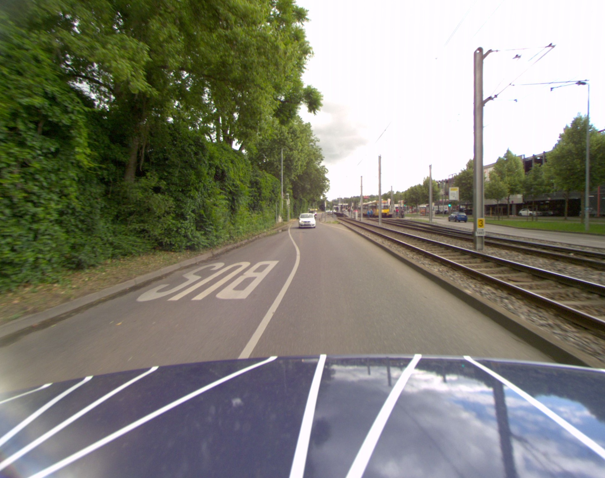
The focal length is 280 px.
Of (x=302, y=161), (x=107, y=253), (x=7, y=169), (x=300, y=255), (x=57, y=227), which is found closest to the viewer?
(x=7, y=169)

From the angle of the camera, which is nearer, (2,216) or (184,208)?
(2,216)

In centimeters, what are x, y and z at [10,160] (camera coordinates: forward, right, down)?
(479, -464, -127)

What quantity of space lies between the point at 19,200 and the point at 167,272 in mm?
3573

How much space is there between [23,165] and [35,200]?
65 cm

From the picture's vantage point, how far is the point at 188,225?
10197 mm

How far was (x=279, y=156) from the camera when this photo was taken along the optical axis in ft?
139

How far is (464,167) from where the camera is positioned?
5075 cm

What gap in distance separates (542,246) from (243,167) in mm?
14357

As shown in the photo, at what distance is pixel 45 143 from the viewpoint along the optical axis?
544cm

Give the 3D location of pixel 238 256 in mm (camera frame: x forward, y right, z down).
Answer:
(11619, -2506, 653)

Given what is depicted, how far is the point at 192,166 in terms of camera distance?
10098mm

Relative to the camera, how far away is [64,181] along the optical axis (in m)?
5.73

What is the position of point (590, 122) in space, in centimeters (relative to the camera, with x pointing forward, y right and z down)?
(2218, 2573, -1034)

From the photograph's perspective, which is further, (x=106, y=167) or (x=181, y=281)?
(x=106, y=167)

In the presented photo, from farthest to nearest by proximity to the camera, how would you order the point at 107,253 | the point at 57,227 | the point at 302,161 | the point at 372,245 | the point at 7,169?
the point at 302,161 → the point at 372,245 → the point at 107,253 → the point at 57,227 → the point at 7,169

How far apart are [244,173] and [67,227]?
9367mm

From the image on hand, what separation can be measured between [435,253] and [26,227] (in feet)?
35.7

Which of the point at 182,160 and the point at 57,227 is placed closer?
the point at 57,227

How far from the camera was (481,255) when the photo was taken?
31.1 feet

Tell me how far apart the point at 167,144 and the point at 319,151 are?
2233 inches

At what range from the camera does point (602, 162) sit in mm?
23612

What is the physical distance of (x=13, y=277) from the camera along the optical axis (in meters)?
5.05
